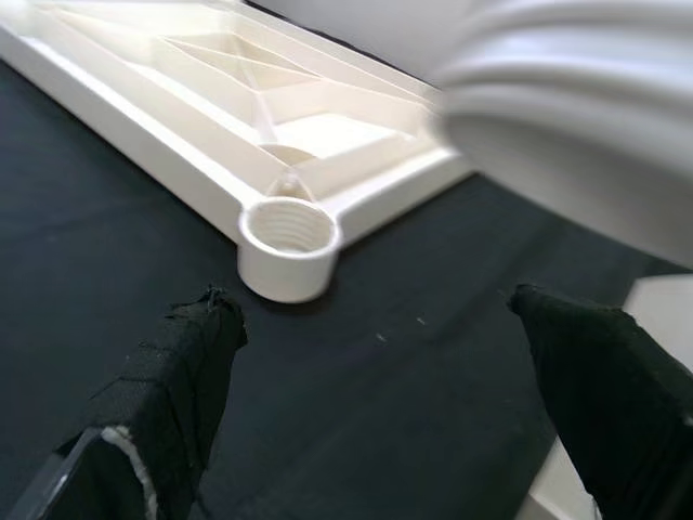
Prompt: Where along the depth axis is point (156, 115), counting from the camera? Give it in millimetres. Reply in plain English.
Response: About 326 millimeters.

Prompt: Tell me the distance between the camera and the threaded socket at pixel (287, 241). Give it in millimetres. Reply in plain English.
Response: Maybe 242 millimeters.

Prompt: Kindly provide the distance between point (274, 287) and the threaded socket at pixel (287, 241). Give it in millimetres. Reply in plain English.
Response: Looks like 32 millimeters.

Prompt: quick check: point (274, 287) or point (309, 441) closer to cam? Reply in plain English.
Response: It's point (309, 441).

